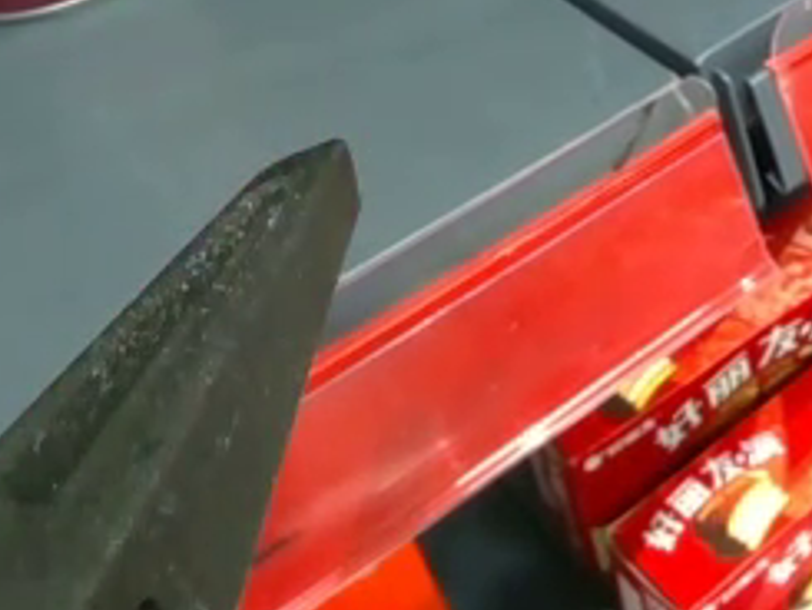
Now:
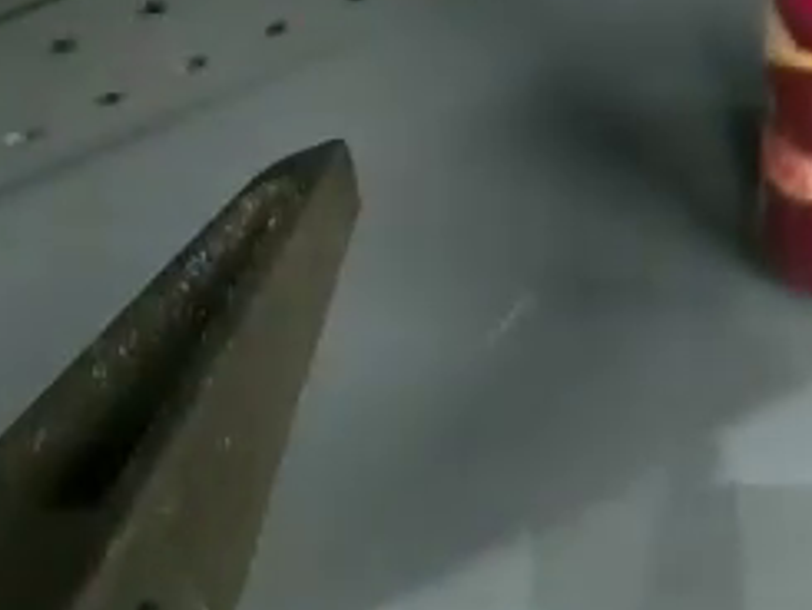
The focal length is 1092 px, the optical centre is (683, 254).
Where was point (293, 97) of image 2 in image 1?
out of view
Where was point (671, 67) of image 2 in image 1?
out of view
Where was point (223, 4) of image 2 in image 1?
out of view
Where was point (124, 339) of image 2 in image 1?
on the gripper
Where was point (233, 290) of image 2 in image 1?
on the gripper
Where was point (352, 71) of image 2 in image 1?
out of view
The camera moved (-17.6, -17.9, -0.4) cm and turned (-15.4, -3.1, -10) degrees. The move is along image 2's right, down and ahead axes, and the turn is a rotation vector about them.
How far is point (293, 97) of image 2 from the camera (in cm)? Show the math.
Same point in image 1: out of view, so can't triangulate
Estimated depth: about 29.0 cm
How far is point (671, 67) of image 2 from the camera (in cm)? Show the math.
Same point in image 1: out of view, so can't triangulate
Estimated depth: about 30.2 cm
